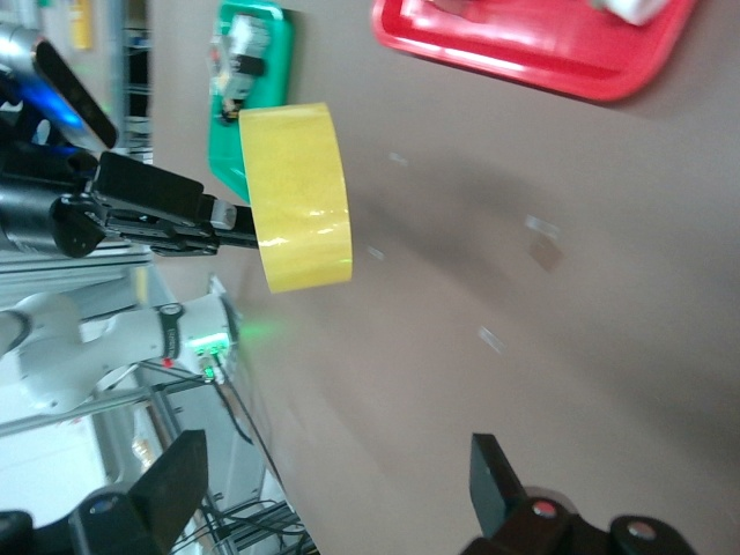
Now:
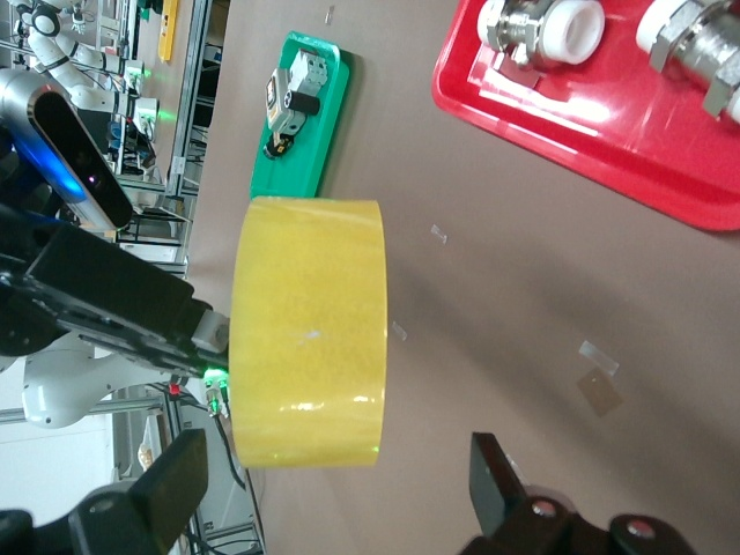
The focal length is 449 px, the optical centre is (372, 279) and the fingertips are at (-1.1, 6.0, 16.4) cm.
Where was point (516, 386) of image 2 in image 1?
[481, 270]
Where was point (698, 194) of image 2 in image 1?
[591, 75]
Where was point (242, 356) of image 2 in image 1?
[260, 217]
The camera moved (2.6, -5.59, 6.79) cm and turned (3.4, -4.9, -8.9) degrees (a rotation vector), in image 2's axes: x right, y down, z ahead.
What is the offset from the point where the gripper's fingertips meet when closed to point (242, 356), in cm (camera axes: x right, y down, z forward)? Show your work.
Match in image 1: (260, 217)
Lens distortion: small
With the camera's turn undone = (260, 217) rotated by (-3.4, 4.9, 8.9) degrees = (309, 231)
Parallax in y = 231 - 356 = -125 px
Pixels from centre = 231 - 279 = -48 px
Depth = (focal length * move down - pixels from centre * move ahead) / parallax = (449 * (-5.59) - (-48) * 6.79) / (-125) = (-2509.91 - (-325.92)) / (-125) = -2183.99 / (-125) = 17.5 cm
Right of the camera = (x - centre x) * depth / focal length = (242 - 372) * 17.5 / 449 = -5.1 cm
Down from the camera = (y - centre y) * depth / focal length = (356 - 279) * 17.5 / 449 = 3.0 cm
From the fingertips = (right, down, depth) - fingertips = (-5.1, 3.0, 17.5) - (-1.1, 6.0, 16.4) = (-4.0, -3.0, 1.1) cm
Between the fingers? no
